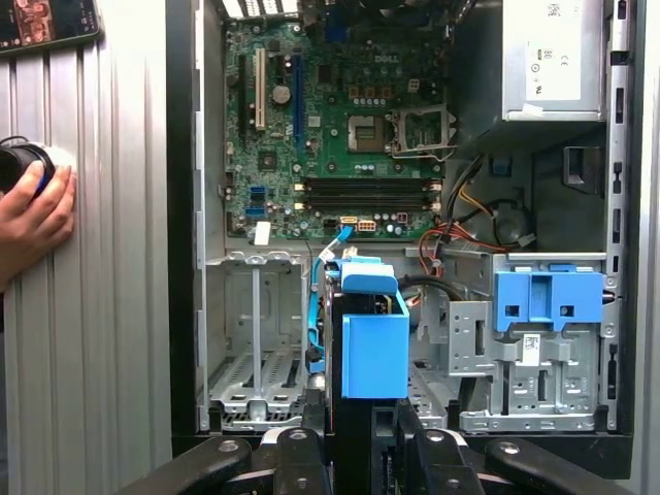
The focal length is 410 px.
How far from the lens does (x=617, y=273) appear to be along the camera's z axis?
1.022ft

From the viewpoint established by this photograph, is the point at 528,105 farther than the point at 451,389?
No

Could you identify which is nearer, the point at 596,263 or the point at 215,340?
the point at 596,263

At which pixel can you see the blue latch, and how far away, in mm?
(548, 296), 313 mm

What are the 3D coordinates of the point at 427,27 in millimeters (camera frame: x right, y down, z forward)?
(101, -234, 418)

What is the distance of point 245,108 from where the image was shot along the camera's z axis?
45.2 centimetres

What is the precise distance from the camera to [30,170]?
0.430m

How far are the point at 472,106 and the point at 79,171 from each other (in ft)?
1.452

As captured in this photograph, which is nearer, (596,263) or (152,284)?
(596,263)

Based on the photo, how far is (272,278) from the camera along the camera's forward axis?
1.566 feet

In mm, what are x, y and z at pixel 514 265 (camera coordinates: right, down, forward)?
(144, 10, 318)

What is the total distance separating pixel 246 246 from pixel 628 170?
365 mm

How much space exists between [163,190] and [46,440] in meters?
0.336

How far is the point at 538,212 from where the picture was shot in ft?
1.472

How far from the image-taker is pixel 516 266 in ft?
1.042

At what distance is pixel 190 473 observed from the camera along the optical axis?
9.1 cm

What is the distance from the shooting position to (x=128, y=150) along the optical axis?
476 mm

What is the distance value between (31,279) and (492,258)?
509mm
